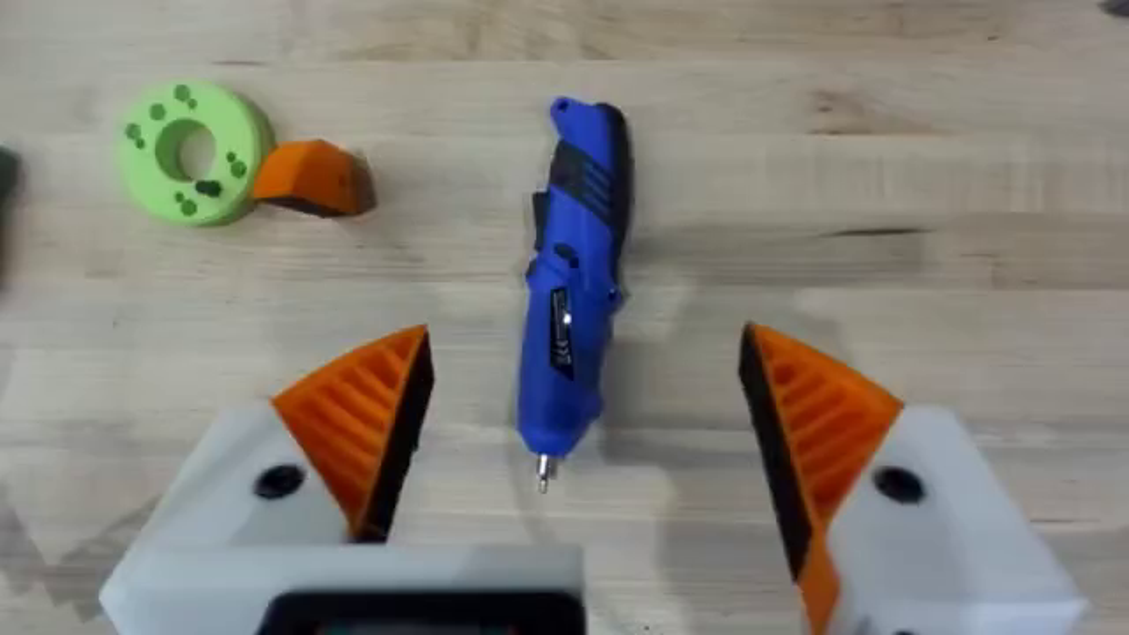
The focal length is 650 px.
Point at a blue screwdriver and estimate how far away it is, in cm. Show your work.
Position in the image: (574, 265)
Endpoints: (552, 476), (592, 102)
Size in the image = √((592 − 552)² + (476 − 102)²) = 376 px
True size ≈ 22.2 cm
Depth = focal length × true size ÷ size in the image = 650 × 22.2 ÷ 376 = 38.4 cm
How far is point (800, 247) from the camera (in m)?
0.388
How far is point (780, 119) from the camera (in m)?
0.386
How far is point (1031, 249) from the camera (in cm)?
38.1
